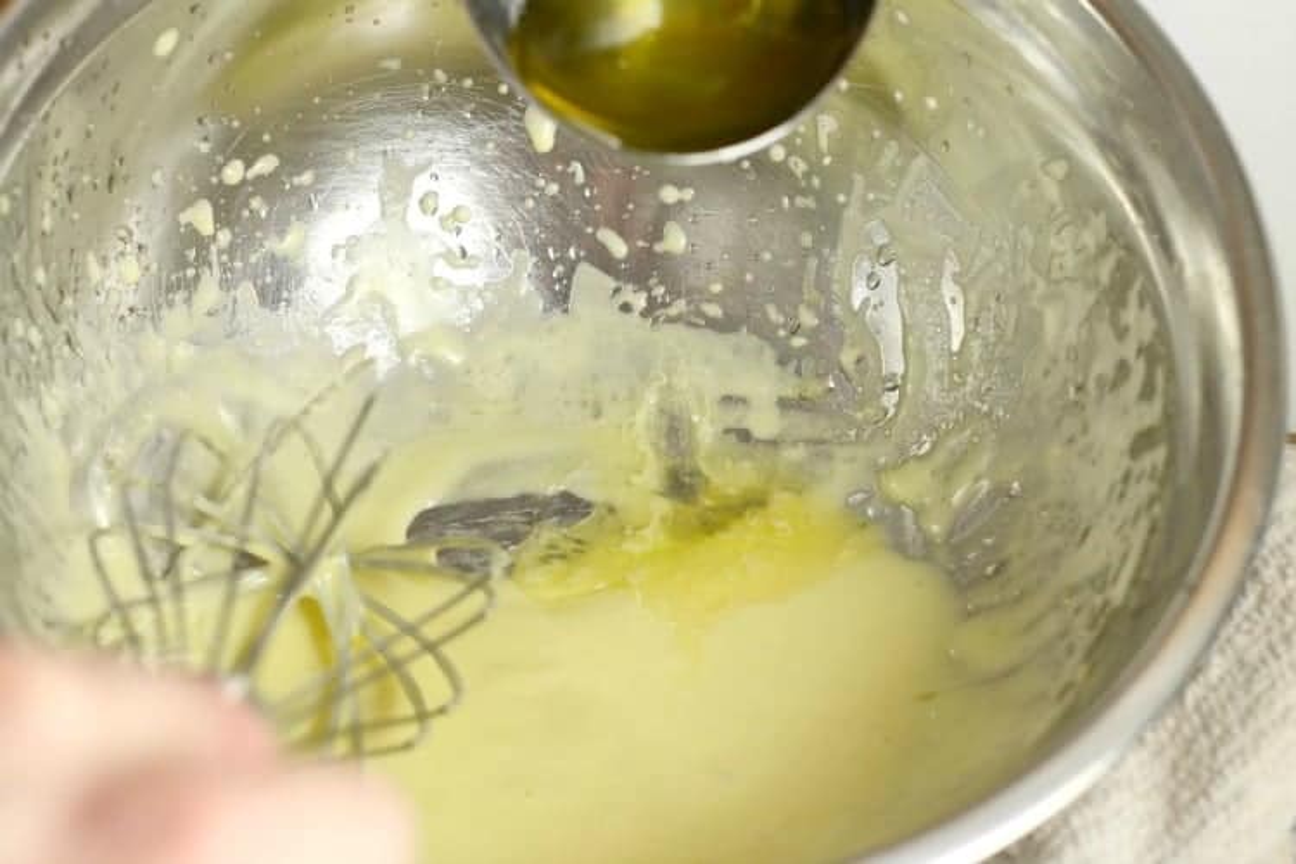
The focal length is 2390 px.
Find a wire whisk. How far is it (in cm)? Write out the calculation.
Position in the image: (287, 583)
Opposite edges: (116, 505), (458, 671)
Span in the image = sqrt((458 - 116)**2 + (671 - 505)**2) = 380 px
True span ~ 6.5 cm
Distance = focal length * true span / span in the image = 2390 * 6.5 / 380 = 40.9 cm
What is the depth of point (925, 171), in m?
0.406
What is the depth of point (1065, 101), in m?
0.379
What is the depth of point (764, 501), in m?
0.428
